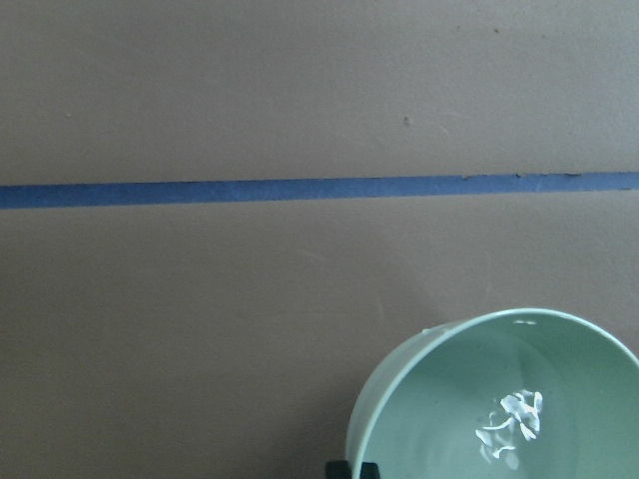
How much is the distance from point column 377, row 201 to point column 400, row 234?
A: 0.9 cm B: 2.0 cm
B
Report the depth value at point column 301, row 160.
A: 22.4 cm B: 36.1 cm C: 58.1 cm D: 93.6 cm
A
Please report the distance between the lens and point column 178, row 117.
A: 31.7 cm B: 21.4 cm
B
Give me the depth of point column 543, row 290.
A: 159.9 cm B: 85.4 cm C: 45.6 cm D: 24.3 cm
D
How far does point column 400, row 234 lie from the point of view of this shot?
A: 23.1 cm B: 11.3 cm C: 5.5 cm
A
Checking: how far is point column 377, row 201 from my camera right now?
A: 23.0 cm B: 10.8 cm
A
